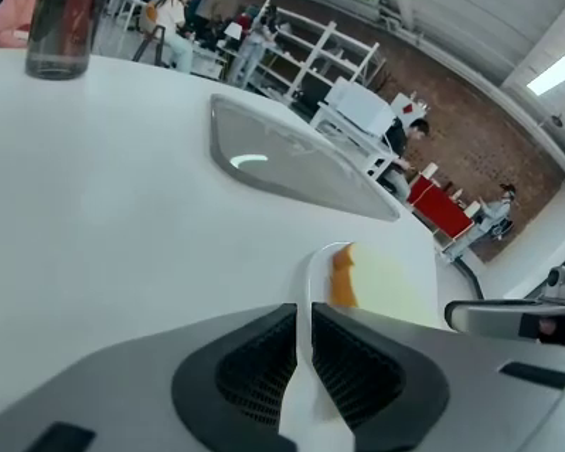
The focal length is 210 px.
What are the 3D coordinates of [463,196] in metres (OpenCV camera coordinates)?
(2.975, -0.424, 2.780)

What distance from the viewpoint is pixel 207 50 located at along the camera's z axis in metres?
2.670

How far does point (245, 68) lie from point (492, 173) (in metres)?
4.493

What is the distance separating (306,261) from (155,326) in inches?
4.73

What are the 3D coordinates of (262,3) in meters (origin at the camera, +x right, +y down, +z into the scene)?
(-0.628, -5.133, 3.473)

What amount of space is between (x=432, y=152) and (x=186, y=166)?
12.781 ft

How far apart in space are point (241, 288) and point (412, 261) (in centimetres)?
27.3

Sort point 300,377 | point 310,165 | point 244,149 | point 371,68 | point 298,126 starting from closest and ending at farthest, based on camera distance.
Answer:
point 300,377, point 244,149, point 310,165, point 298,126, point 371,68

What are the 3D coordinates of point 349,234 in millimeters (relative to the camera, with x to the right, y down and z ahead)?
(79, 11, 249)

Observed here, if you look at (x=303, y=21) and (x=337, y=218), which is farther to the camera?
(x=303, y=21)

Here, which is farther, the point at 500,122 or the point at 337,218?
the point at 500,122

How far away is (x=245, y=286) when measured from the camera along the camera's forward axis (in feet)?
0.447

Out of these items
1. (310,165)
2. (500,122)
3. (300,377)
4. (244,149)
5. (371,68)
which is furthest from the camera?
(371,68)

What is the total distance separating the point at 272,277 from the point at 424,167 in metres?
3.858

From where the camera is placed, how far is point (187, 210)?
0.153 metres

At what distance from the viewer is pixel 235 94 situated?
0.433 metres

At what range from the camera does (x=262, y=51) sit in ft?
9.401

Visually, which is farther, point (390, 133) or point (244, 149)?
point (390, 133)

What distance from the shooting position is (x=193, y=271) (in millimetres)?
125

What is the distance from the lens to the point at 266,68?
363.0 cm

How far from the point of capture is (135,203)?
0.132 metres

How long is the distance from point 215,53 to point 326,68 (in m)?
2.037

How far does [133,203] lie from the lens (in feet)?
0.430
